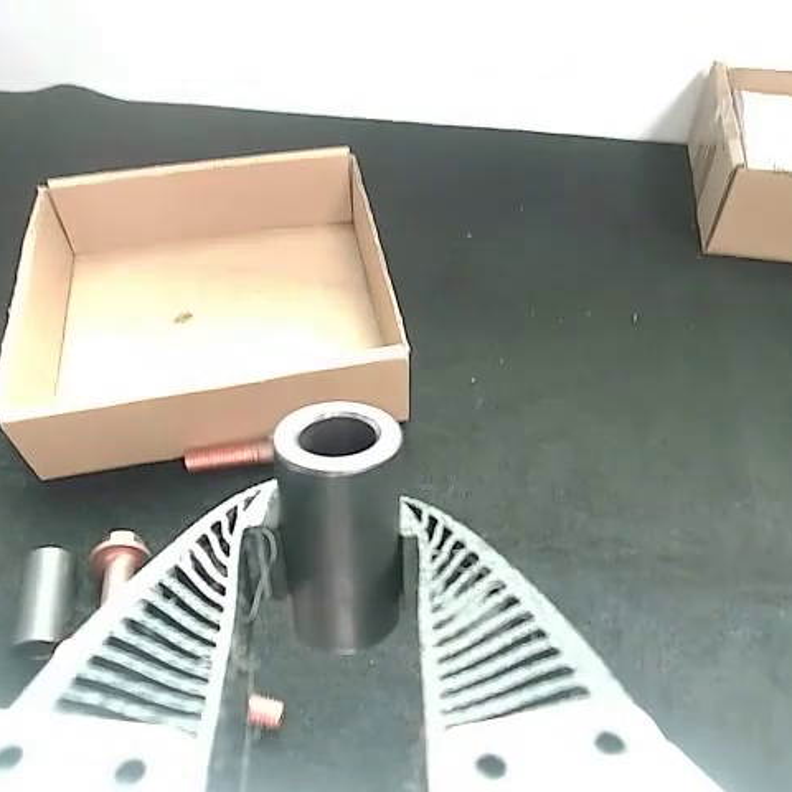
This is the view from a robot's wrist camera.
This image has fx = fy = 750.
Q1. Is the dark sleeve's width under 3 cm?
1. Yes
2. No
A1. 1. Yes

Q2. How long is the dark sleeve in actual size?
1. 2 cm
2. 1 cm
3. 4 cm
4. 3 cm
A2. 3. 4 cm

